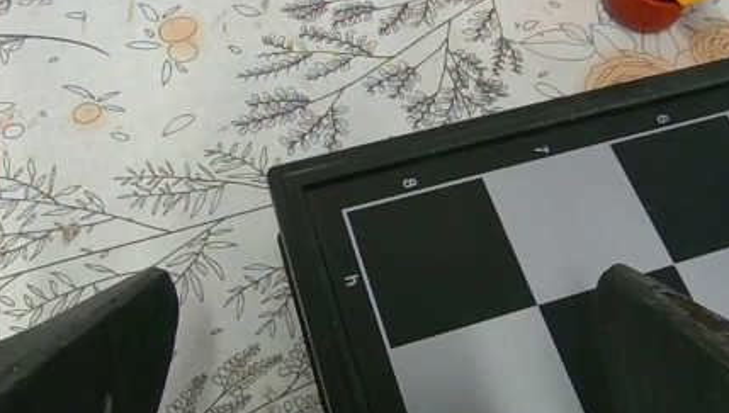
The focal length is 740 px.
I want to know how far the chessboard located at (680, 254) is from the camera.
~17.2 cm.

Not the pixel distance, the real one: how far is the chessboard located at (680, 254) from the surface at (724, 279)?
~1.1 cm.

The surface at (335, 31) or the surface at (376, 332), which one's closer?
The surface at (376, 332).

Camera-to-surface at (646, 393) range?
~11.9 cm.

